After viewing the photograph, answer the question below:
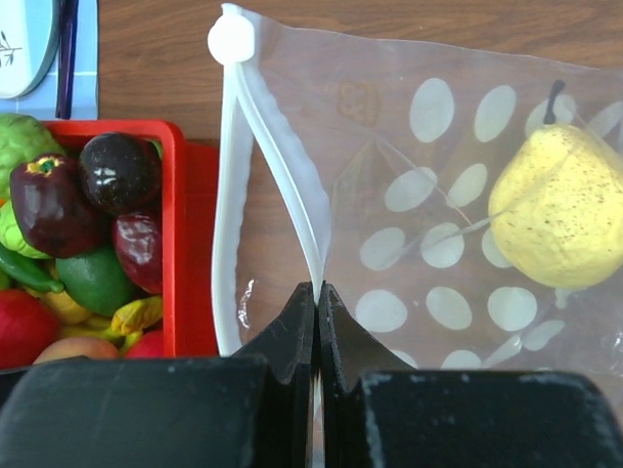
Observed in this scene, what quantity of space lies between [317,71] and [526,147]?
0.539 feet

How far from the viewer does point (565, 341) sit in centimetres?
26.6

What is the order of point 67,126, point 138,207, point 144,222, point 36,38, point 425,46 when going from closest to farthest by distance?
point 425,46
point 138,207
point 144,222
point 67,126
point 36,38

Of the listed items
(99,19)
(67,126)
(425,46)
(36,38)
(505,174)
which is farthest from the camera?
(36,38)

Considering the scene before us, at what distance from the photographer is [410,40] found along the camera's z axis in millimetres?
299

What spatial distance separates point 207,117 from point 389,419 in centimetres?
39.6

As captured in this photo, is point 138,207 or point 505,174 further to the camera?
point 138,207

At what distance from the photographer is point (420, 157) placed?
29.6 centimetres

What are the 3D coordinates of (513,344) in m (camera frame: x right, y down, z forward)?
(0.143, 0.079, 0.279)

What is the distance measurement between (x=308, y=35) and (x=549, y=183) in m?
0.22

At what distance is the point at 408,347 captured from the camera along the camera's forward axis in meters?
0.30

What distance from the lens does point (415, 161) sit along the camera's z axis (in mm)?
297

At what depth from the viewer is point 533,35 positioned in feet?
0.86

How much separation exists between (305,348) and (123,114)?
0.44 meters

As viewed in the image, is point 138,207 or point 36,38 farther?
point 36,38

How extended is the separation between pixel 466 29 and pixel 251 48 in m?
0.21

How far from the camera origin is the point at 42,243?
1.060 feet

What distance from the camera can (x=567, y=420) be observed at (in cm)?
3.0

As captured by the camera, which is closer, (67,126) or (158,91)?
(67,126)

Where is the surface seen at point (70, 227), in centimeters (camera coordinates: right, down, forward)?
(-19.1, -0.5, 32.0)

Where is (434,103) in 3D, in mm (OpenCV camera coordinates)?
(89, -94, 291)

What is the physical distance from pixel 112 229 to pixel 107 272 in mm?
45

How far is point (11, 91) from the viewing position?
0.51 m
